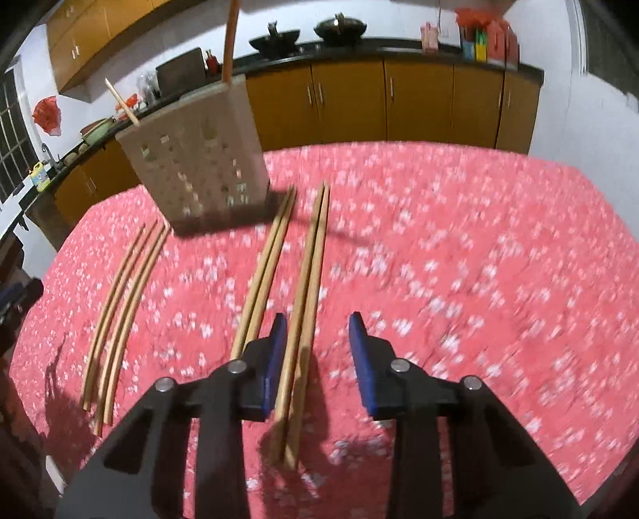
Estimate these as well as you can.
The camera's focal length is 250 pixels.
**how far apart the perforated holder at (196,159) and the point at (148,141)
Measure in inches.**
2.1 in

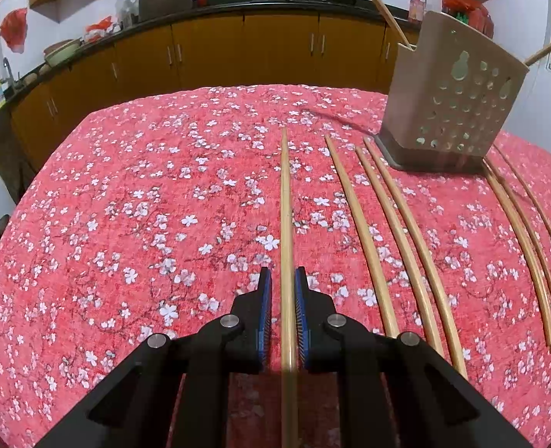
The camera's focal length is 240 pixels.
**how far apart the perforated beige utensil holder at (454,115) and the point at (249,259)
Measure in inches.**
7.9 in

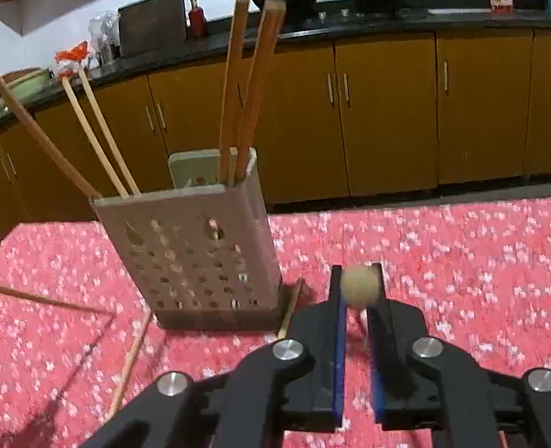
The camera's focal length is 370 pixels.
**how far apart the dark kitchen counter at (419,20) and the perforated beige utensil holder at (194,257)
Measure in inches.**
51.7 in

